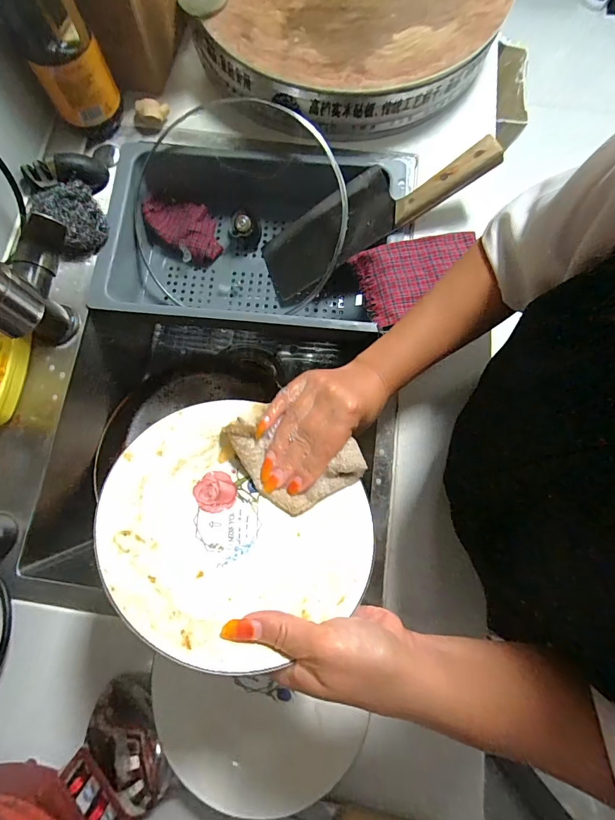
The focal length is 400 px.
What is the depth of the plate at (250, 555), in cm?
29.4
